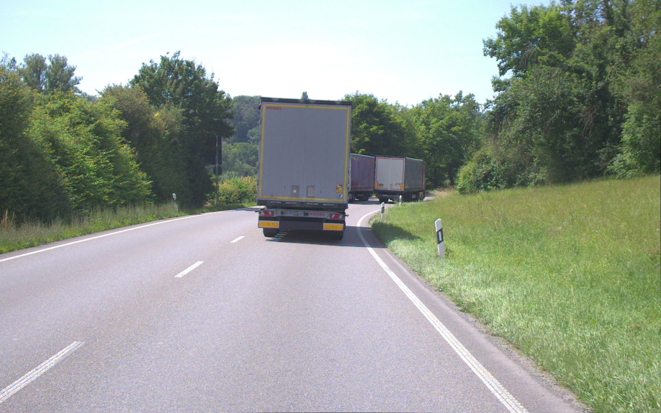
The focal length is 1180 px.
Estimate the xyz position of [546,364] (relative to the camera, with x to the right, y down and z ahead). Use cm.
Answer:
(186, 138, 1004)

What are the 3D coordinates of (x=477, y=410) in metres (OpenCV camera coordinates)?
(1.05, 1.45, 8.30)

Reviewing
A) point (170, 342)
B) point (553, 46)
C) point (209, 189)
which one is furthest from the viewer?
point (553, 46)

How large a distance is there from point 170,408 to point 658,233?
1658 cm

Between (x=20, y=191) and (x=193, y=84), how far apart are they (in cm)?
3356

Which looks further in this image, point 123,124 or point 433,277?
point 123,124

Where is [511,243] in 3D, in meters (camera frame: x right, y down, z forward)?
(4.17, 0.93, 26.82)

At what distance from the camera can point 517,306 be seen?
13.5m

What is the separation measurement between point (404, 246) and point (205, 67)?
127 feet

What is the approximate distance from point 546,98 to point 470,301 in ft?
180

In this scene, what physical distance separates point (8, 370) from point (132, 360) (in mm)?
1121

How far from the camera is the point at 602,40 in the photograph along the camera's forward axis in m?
69.7

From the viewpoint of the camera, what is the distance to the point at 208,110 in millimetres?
66352

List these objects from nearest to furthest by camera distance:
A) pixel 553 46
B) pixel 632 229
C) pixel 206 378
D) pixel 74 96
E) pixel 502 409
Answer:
pixel 502 409 → pixel 206 378 → pixel 632 229 → pixel 74 96 → pixel 553 46

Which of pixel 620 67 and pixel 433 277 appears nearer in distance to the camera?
pixel 433 277

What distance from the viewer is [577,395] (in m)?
8.79

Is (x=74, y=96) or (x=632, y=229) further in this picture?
(x=74, y=96)

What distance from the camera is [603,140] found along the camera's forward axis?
6937cm

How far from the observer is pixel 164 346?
11.3 metres

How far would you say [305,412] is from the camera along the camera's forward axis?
798cm

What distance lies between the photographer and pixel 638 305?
576 inches

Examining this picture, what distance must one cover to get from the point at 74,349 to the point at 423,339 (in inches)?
140

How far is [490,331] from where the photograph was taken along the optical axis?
13.0 m
